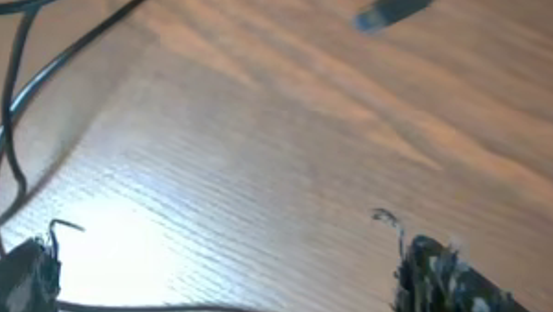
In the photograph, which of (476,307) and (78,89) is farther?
(78,89)

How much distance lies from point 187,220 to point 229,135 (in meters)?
0.054

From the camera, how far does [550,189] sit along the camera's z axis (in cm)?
33.2

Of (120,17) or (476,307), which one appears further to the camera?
(120,17)

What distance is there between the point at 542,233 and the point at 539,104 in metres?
0.067

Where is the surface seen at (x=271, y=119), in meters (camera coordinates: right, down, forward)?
(-0.003, -0.021, 0.336)

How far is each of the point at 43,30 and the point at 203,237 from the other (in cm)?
15.4

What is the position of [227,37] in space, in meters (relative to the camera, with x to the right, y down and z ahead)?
(-0.028, -0.067, 0.334)

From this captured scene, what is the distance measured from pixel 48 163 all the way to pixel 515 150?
0.260m

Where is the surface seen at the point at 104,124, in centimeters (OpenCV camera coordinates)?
(-10.1, -1.8, 34.2)

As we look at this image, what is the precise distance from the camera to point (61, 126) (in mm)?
343

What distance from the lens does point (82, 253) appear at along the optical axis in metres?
0.348

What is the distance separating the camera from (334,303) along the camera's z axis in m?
0.343

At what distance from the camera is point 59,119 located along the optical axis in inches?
13.50

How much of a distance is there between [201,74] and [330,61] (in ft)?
0.238

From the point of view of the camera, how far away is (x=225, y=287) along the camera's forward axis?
0.345m

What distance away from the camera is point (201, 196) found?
1.122 ft

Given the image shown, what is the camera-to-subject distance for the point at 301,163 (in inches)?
13.28

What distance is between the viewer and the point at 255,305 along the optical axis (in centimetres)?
34.5

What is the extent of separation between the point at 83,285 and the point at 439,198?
0.207m
